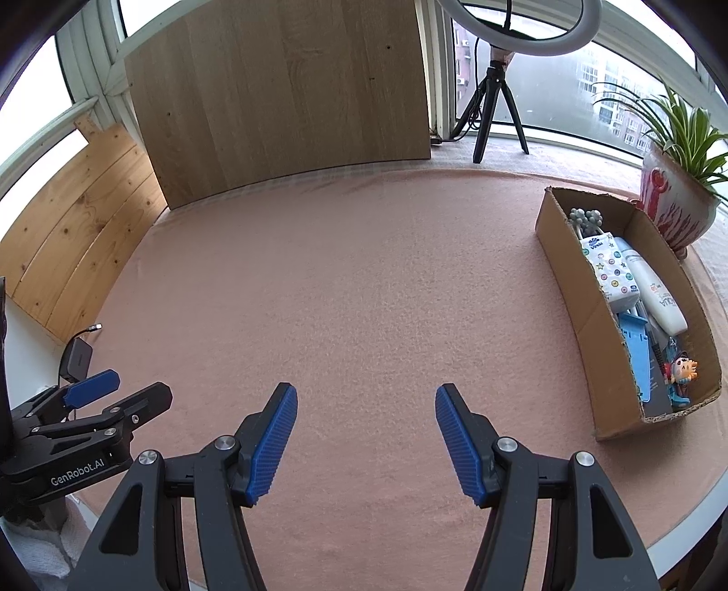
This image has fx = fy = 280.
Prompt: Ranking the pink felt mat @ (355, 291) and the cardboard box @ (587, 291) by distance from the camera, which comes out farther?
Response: the pink felt mat

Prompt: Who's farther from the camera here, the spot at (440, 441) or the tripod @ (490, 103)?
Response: the tripod @ (490, 103)

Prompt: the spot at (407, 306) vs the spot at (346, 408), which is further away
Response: the spot at (407, 306)

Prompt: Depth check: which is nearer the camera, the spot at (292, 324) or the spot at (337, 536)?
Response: the spot at (337, 536)

